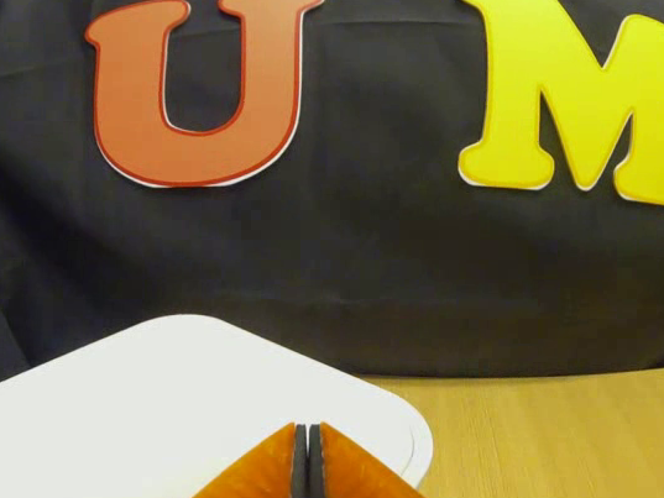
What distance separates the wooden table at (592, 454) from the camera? 0.354 metres
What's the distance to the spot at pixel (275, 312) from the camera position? 0.467 metres
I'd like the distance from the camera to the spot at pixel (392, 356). 0.496 metres
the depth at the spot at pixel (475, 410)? 0.465 metres
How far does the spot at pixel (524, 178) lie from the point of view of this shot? 0.387 metres
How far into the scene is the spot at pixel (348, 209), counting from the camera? 0.420 metres
